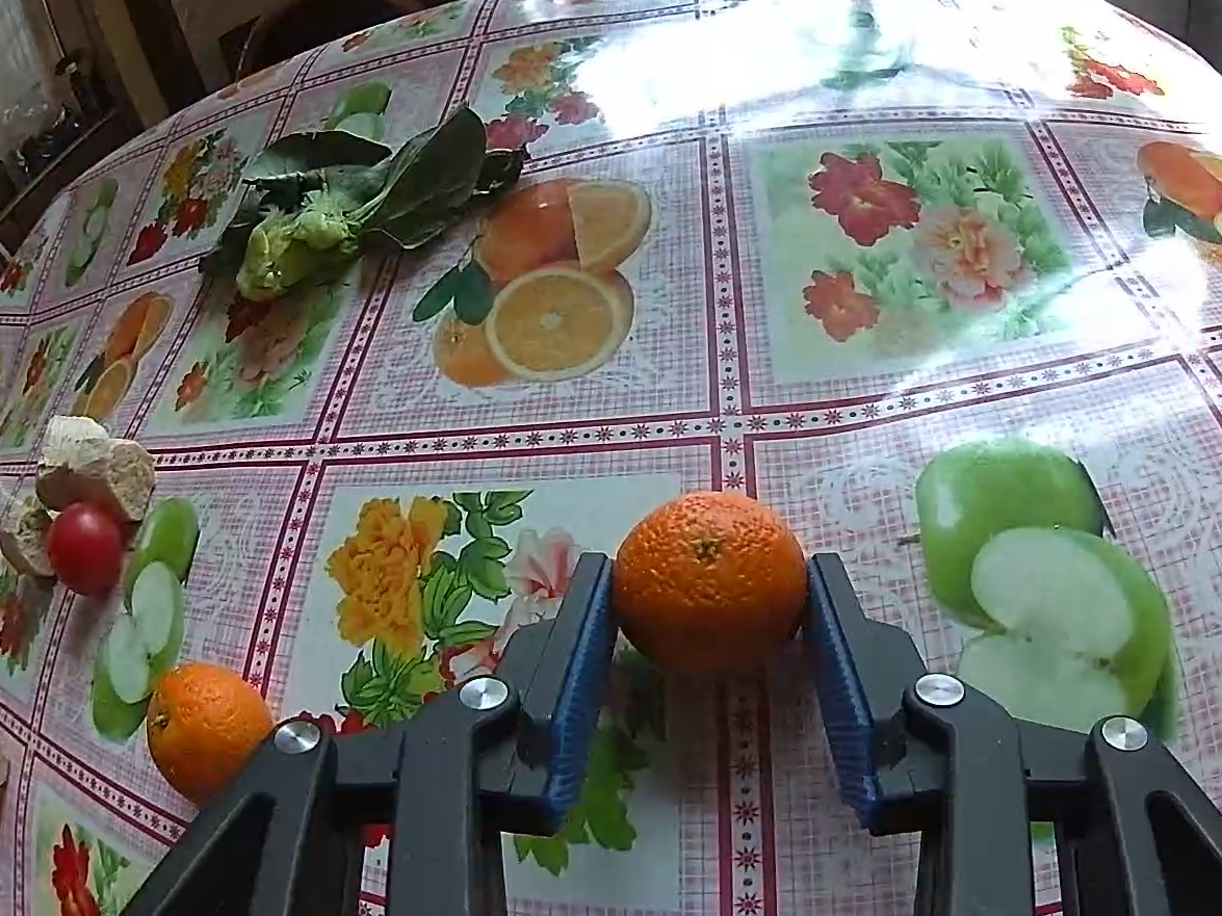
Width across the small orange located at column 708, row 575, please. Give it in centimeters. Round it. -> 3
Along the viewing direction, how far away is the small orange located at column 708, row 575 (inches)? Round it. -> 4
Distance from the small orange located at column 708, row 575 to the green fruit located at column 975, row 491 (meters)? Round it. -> 0.06
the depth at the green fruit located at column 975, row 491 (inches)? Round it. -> 5
